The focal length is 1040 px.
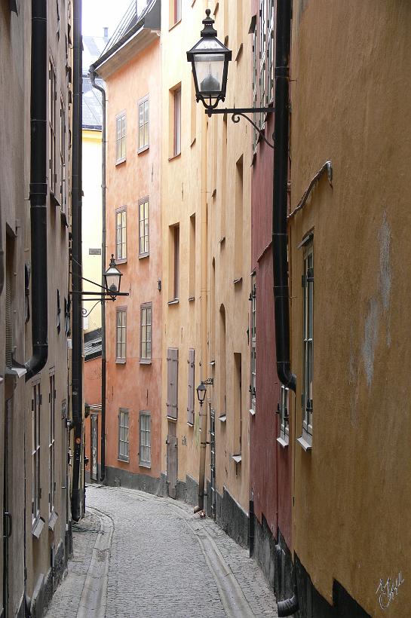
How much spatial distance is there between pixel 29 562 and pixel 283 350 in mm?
2711

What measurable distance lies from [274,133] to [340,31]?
9.18 ft

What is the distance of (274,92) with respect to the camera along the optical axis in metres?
9.20

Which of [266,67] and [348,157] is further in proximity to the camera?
[266,67]

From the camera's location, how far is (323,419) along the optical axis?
6.91 meters

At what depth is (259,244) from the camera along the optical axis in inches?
473

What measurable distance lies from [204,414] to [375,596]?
522 inches

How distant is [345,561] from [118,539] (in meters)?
9.88

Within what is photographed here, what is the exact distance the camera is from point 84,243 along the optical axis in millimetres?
37062

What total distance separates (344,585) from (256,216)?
6.92 meters

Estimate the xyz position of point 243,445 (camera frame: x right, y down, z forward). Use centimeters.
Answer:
(50, 182, 1384)

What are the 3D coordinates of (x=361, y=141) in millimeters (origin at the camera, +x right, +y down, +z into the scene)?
(818, -879, 5438)

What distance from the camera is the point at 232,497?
1466cm

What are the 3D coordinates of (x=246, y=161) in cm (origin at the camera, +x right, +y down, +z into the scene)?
(54, -192, 1353)

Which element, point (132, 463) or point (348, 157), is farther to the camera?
point (132, 463)

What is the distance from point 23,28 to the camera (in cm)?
759

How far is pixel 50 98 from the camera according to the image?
10961mm

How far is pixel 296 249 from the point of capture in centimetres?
873

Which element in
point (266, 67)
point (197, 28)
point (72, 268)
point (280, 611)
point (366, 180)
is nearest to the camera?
point (366, 180)

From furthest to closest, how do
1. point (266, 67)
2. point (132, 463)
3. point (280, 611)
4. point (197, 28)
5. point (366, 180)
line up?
point (132, 463)
point (197, 28)
point (266, 67)
point (280, 611)
point (366, 180)

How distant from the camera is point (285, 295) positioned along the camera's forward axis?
8898 millimetres

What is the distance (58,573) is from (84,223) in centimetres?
2698

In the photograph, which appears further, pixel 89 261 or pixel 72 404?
pixel 89 261
